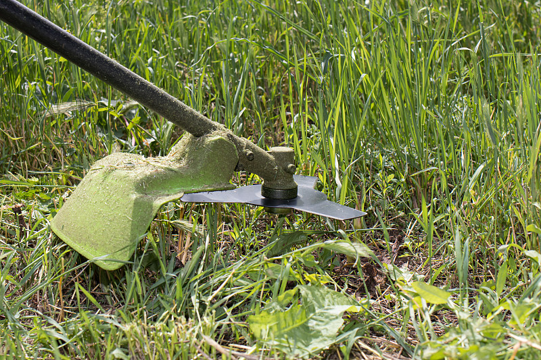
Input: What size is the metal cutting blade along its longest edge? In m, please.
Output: Roughly 0.249 metres.
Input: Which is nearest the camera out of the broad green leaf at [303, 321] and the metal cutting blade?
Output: The broad green leaf.
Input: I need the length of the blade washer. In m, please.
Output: Roughly 0.049 metres.
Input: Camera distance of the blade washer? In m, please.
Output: Roughly 1.060 metres.
